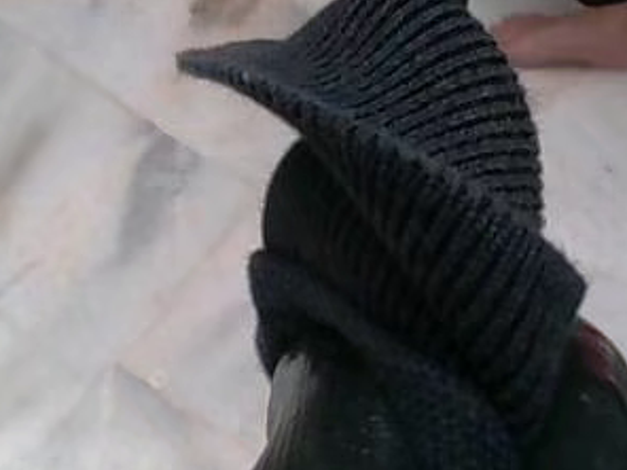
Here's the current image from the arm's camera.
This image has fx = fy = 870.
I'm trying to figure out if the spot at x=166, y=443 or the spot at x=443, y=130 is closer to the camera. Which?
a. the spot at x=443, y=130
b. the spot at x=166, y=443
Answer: a
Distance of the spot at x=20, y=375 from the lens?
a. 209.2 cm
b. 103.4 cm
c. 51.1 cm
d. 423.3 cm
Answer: b
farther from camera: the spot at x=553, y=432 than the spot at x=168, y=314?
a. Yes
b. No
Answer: b
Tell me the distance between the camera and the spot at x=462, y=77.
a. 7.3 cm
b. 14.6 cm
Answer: a
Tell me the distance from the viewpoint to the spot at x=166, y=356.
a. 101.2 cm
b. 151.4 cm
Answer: a
